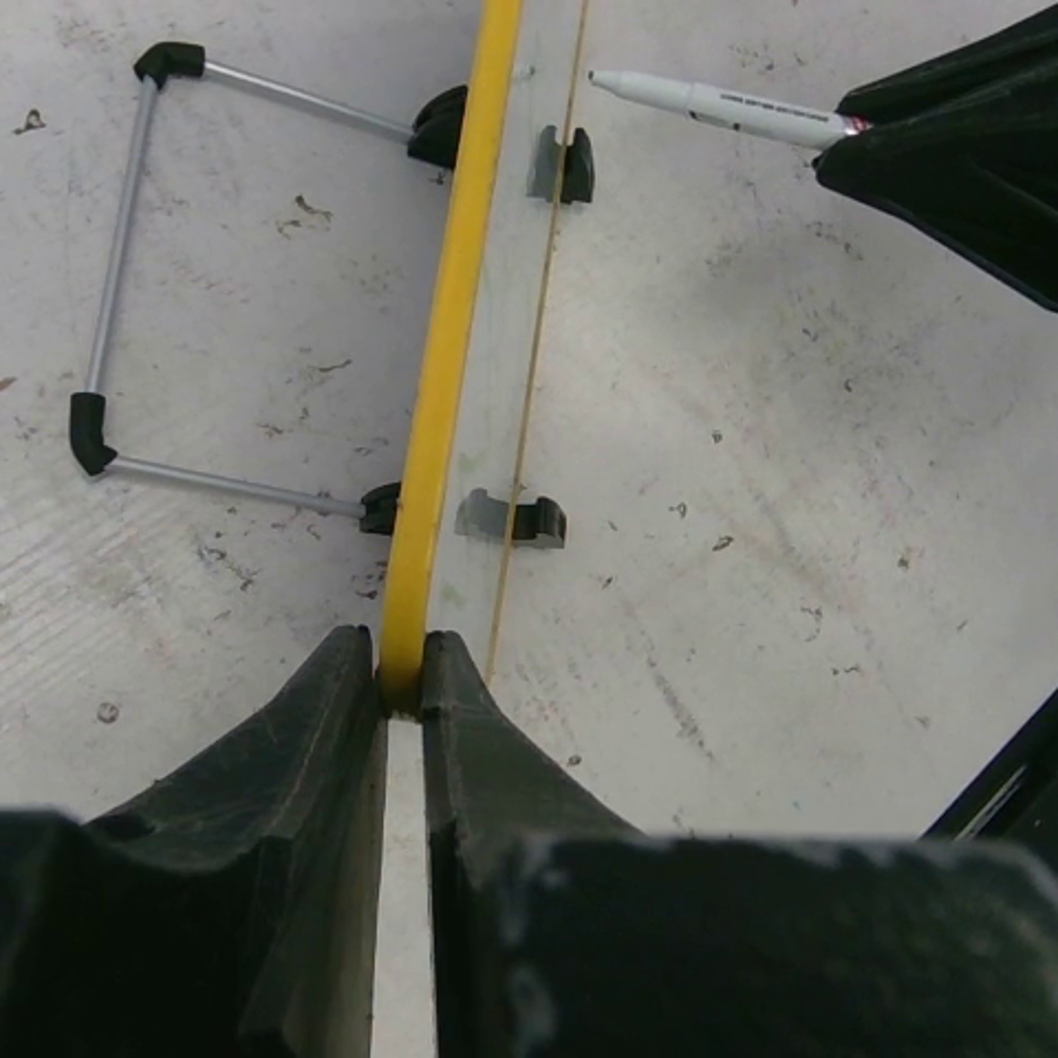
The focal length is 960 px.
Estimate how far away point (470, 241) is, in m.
0.13
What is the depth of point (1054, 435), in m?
0.46
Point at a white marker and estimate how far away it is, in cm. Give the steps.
Position in the image: (770, 120)
Endpoints: (592, 80), (846, 136)
Span in pixels = √((846 - 592)² + (136 - 80)²) = 260 px
Real span ≈ 7.4 cm
Depth = focal length × real span / span in pixels = 960 × 7.4 / 260 = 27.3 cm
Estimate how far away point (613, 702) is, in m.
0.36
